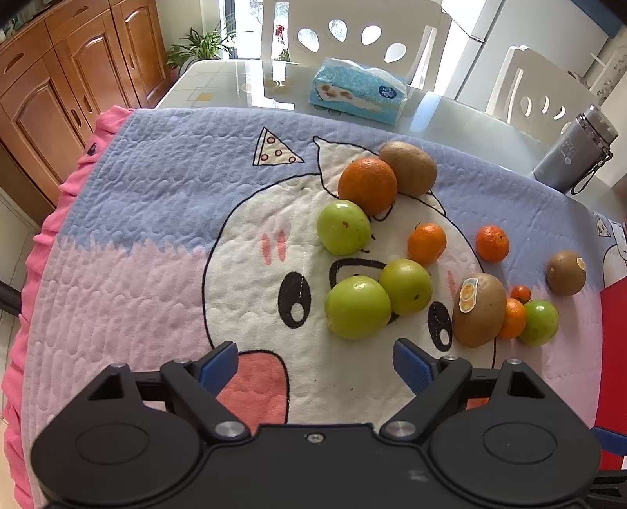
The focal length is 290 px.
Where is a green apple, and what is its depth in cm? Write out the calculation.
Location: (357, 307)
Endpoints: (326, 315), (389, 299)
Span in pixels = √((389 - 326)² + (315 - 299)²) = 65 px
Physical span ≈ 4.9 cm
Distance from the camera = focal length · physical span / span in pixels = 290 · 4.9 / 65 = 21.9 cm
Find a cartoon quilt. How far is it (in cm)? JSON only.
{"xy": [156, 250], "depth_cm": 24.3}
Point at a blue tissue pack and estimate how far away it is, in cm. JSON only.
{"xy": [356, 90], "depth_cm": 34.3}
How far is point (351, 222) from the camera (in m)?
0.23
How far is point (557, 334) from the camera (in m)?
0.26
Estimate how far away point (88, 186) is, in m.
0.25
